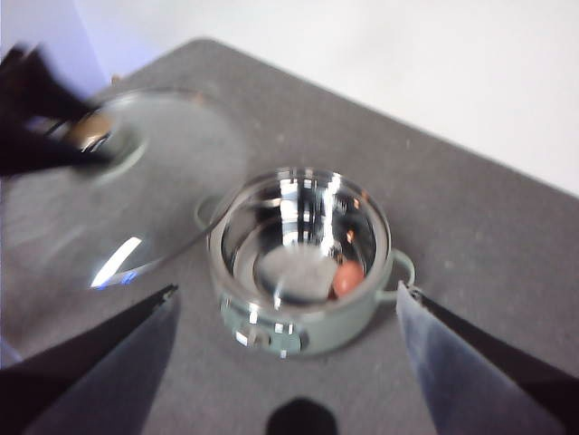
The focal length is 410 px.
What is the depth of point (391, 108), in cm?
88.8
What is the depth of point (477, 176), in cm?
78.0
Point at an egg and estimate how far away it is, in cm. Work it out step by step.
Position in the image: (347, 276)
Endpoints: (333, 291), (359, 264)
Apparent size = √((359 − 333)² + (291 − 264)²) = 37 px
Actual size ≈ 5.2 cm
Distance = focal length × actual size ÷ apparent size = 410 × 5.2 ÷ 37 = 57.6 cm
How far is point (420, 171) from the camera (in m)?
0.79
